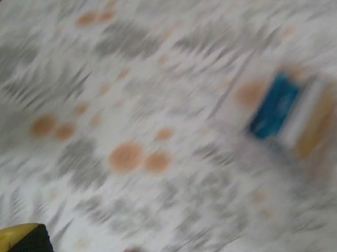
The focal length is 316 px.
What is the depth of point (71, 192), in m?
0.361
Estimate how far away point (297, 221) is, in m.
0.291
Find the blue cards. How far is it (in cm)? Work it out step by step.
Location: (271, 107)
Edge pixels: (262, 102), (288, 116)
Apparent size = √((288 - 262)² + (116 - 102)²) = 30 px
Physical size ≈ 2.9 cm
Distance from the camera = focal length · physical size / apparent size = 316 · 2.9 / 30 = 30.5 cm
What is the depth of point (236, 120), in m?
0.373
